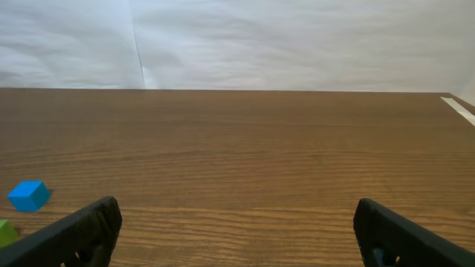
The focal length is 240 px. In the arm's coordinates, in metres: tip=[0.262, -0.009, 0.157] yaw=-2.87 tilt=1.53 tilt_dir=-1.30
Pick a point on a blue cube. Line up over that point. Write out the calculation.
Blue cube: at (28, 196)
Where the gripper would land: below the picture
Error right in the picture ~ -0.254 m
Error up in the picture ~ 0.139 m
Picture right, in the arm's axes = (cos(yaw), sin(yaw)) = (cos(-2.87), sin(-2.87)) = (-0.963, -0.268)
Picture up, in the arm's axes = (-sin(yaw), cos(yaw)) = (0.268, -0.963)
Move = error right * picture right + error up * picture up = -0.254 * (-0.963, -0.268) + 0.139 * (0.268, -0.963) = (0.282, -0.066) m
Target = tip + move = (0.262, -0.009) + (0.282, -0.066) = (0.544, -0.075) m
Length of the move = sqrt(0.282**2 + (-0.066)**2) = 0.290 m
Lined up before moving (within 0.02 m)? 0.290 >= 0.02, so no
